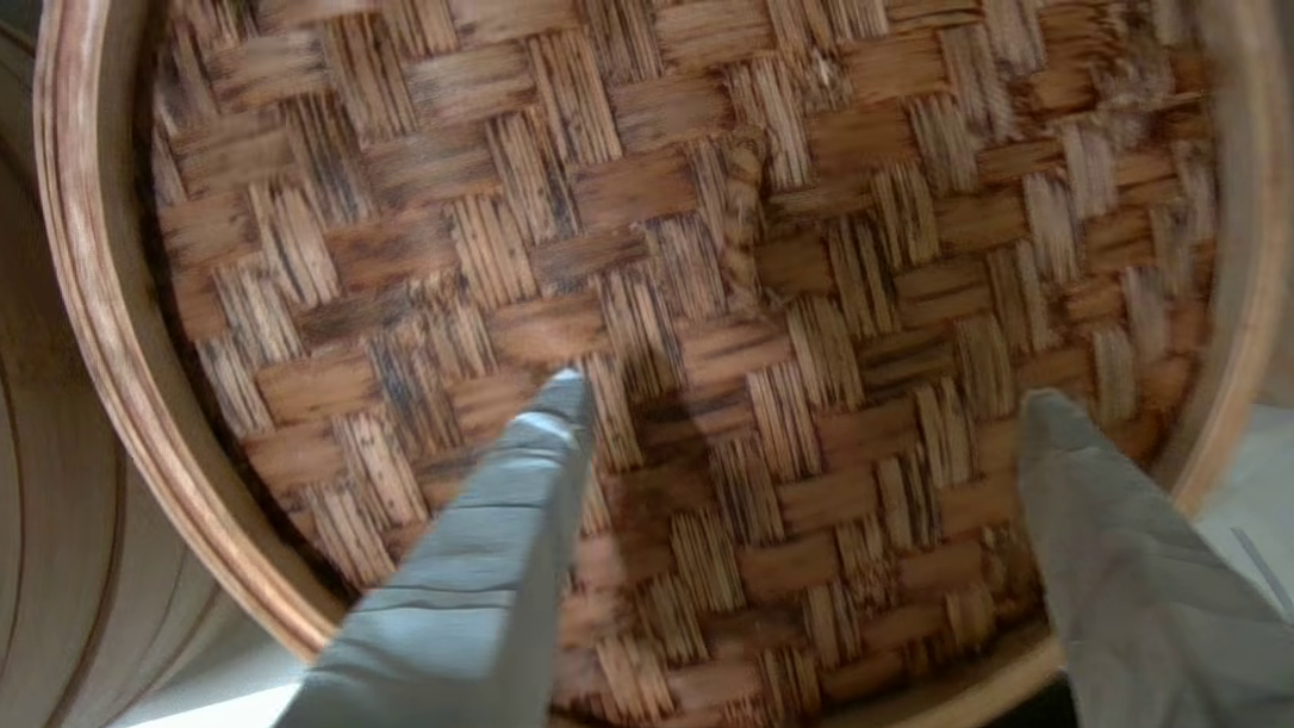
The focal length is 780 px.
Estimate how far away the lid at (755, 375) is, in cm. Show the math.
Physical span ≈ 24.0 cm
Opposite edges: (194, 375), (1198, 375)
Apparent span = 1198 − 194 = 1004 px
Depth = focal length × physical span ÷ apparent span = 780 × 24.0 ÷ 1004 = 18.6 cm
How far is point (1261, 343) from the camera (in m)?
0.19
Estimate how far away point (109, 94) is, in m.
0.15
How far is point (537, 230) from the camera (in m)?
0.17
